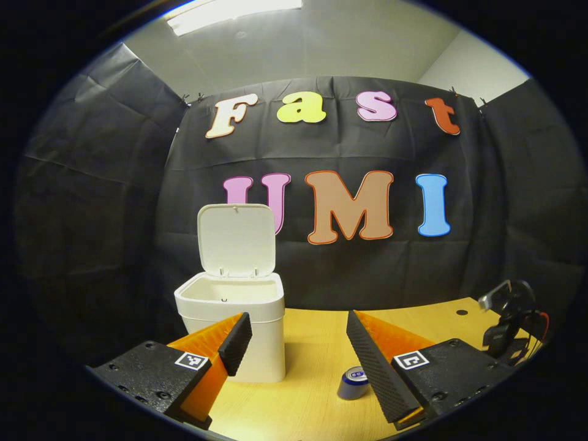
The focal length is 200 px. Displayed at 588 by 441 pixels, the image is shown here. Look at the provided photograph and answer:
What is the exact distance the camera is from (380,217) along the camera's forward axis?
665 millimetres

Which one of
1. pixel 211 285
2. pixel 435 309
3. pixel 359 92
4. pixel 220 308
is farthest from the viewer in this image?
pixel 359 92

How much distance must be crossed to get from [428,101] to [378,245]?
0.833 metres

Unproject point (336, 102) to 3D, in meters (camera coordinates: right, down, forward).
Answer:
(0.189, -0.618, 0.723)

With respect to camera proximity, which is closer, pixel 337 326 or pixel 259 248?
pixel 259 248

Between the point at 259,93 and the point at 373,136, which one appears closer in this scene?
the point at 373,136

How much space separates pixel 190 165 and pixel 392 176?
941 millimetres

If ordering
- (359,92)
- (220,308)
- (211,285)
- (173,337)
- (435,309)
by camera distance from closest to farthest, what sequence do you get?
(220,308), (211,285), (435,309), (359,92), (173,337)

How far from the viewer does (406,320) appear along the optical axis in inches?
20.56

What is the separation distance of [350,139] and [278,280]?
0.649 meters

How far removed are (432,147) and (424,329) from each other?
78.5 centimetres

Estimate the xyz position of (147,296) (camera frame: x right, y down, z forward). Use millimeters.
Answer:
(-751, 432, 705)

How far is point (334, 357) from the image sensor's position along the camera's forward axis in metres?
0.388

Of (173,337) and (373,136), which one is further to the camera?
(173,337)

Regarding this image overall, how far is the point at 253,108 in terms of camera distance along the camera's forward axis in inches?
32.32

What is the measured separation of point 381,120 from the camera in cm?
66.2

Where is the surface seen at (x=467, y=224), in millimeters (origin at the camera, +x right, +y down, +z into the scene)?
(696, 16, 545)

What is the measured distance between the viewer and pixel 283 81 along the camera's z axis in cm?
80.3

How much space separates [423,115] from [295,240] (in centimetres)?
85.8

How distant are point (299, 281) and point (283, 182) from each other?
1.470 feet

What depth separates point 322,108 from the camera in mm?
737

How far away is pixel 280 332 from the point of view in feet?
0.973

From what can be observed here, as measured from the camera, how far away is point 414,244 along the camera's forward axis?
634 millimetres
